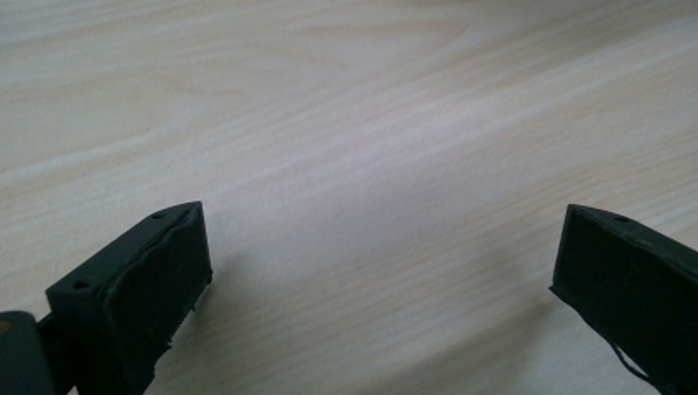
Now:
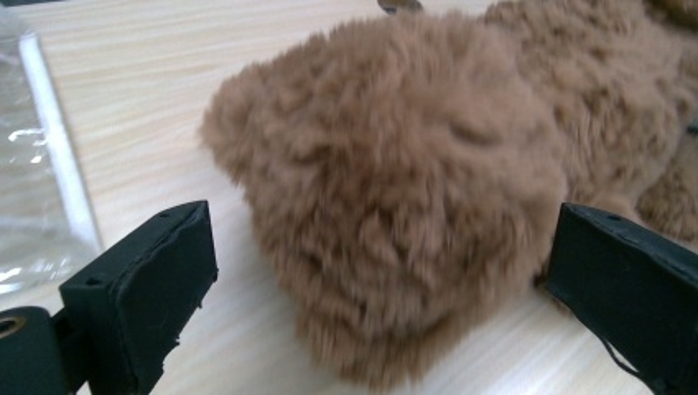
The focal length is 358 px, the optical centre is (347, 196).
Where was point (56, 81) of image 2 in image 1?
out of view
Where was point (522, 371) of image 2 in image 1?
out of view
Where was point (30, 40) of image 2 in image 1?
out of view
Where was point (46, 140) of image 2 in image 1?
out of view
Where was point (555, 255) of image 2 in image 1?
on the gripper
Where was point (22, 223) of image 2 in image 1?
out of view
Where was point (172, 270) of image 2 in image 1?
on the gripper
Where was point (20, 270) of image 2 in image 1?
out of view
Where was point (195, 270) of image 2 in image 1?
on the gripper
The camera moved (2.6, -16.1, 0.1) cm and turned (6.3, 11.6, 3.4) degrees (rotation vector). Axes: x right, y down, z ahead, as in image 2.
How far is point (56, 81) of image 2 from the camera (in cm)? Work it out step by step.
Match in image 1: out of view, so can't triangulate
Depth by eye ≈ 24.1 cm
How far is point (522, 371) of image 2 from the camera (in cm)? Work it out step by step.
Match in image 1: out of view, so can't triangulate
Depth by eye ≈ 18.9 cm
